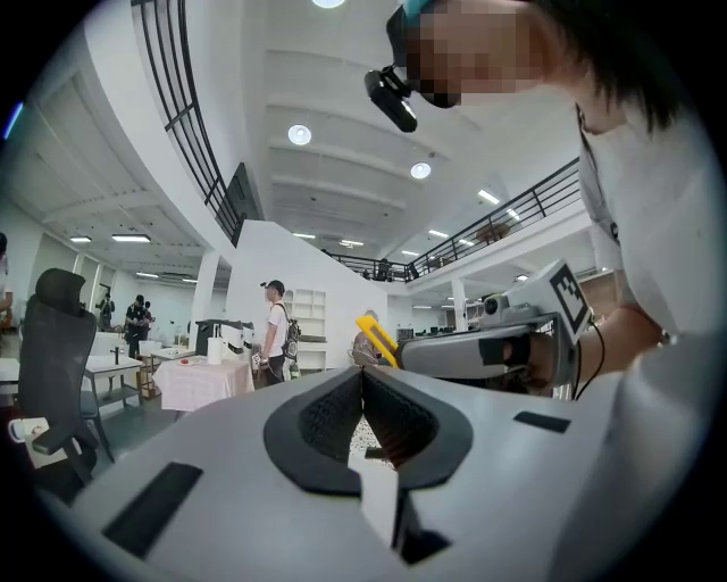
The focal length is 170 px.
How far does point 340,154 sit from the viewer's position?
4.200 metres

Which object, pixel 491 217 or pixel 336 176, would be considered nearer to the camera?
pixel 491 217

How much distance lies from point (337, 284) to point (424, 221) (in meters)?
5.191

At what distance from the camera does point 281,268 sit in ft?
12.077

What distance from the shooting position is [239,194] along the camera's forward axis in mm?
4818

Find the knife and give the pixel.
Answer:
(376, 339)

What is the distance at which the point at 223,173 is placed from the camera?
8.325 ft

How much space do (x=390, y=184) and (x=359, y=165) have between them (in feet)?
4.201

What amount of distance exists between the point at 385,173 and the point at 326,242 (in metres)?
4.580

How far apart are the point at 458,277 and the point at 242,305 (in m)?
5.409

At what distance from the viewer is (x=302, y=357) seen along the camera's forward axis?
324.1 cm

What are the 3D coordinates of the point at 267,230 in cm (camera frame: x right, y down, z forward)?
(-233.3, -143.9, 379.6)

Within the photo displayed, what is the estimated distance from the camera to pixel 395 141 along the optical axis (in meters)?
3.825

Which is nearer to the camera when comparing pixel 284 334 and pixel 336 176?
pixel 284 334

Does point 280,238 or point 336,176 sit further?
point 336,176

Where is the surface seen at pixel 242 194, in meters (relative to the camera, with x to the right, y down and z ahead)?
(-4.279, -3.352, 4.950)

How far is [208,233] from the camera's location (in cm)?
221.2

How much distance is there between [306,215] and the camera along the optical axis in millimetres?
6615
